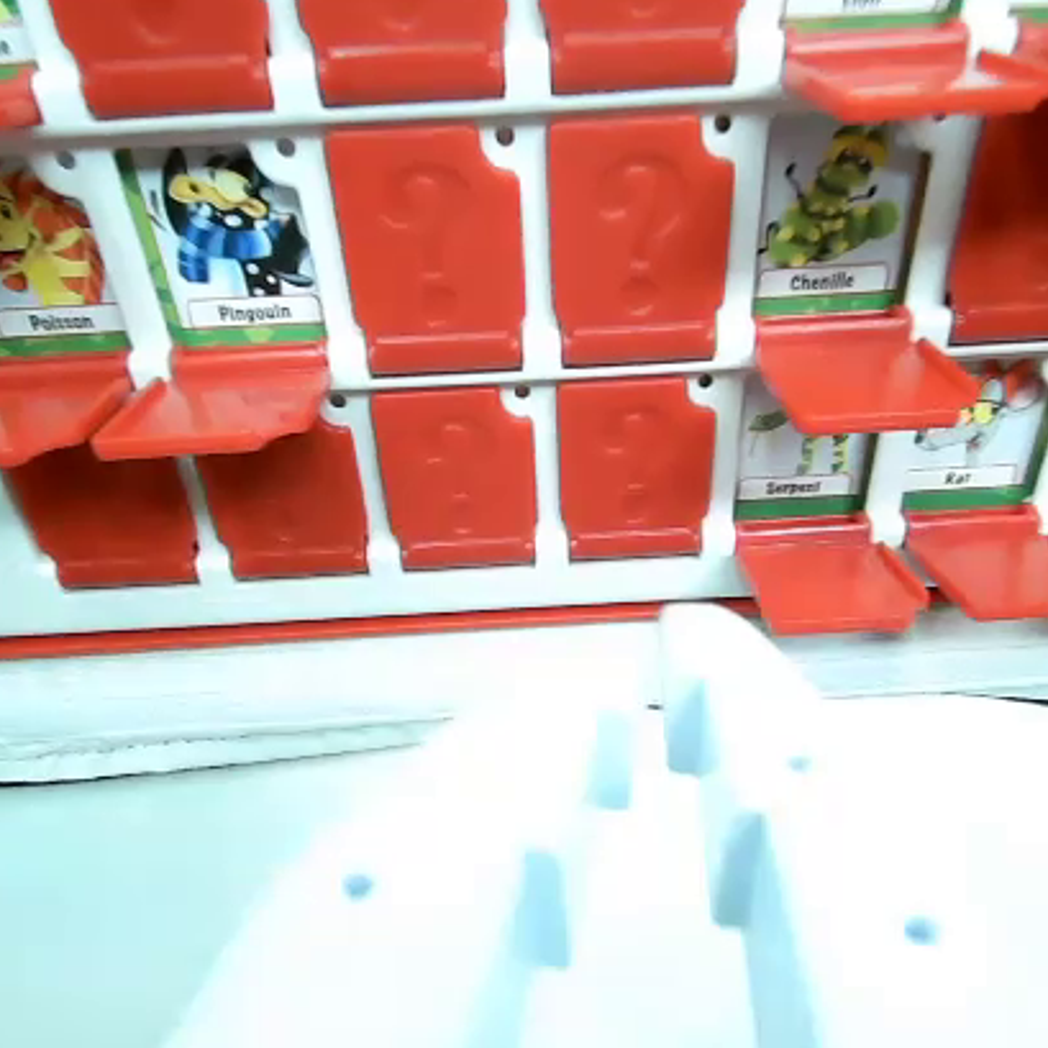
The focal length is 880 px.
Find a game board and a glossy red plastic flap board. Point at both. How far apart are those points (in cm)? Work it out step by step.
Game board: at (506, 623), depth ≈ 18.1 cm
Glossy red plastic flap board: at (506, 347), depth ≈ 14.6 cm
Gap in the image plane ≈ 4.9 cm
Depth gap = 18.1 - 14.6 = 3.5 cm
Distance = √(gap in the image plane² + depth gap²) = √(4.9² + 3.5²) = 6.0 cm
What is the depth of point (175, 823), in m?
0.192
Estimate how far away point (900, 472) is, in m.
0.169
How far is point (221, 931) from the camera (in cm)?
18.6
